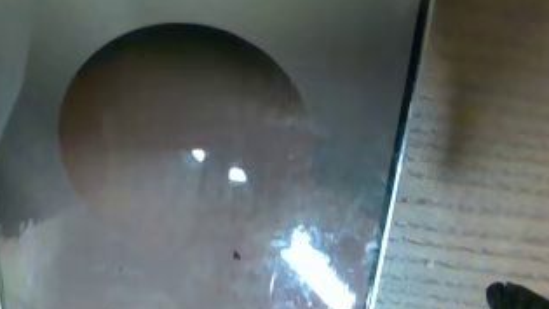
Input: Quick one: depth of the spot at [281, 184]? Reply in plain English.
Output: From the lens, the spot at [281, 184] is about 4.5 in away.
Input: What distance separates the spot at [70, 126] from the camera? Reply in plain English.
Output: The spot at [70, 126] has a depth from the camera of 4.1 in.
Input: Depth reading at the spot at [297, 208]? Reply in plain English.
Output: The range from the camera to the spot at [297, 208] is 4.6 in.
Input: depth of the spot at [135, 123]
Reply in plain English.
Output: Along the camera's viewing axis, the spot at [135, 123] is 4.2 in out.
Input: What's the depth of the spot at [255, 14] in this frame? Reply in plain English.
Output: The depth of the spot at [255, 14] is 3.8 in.
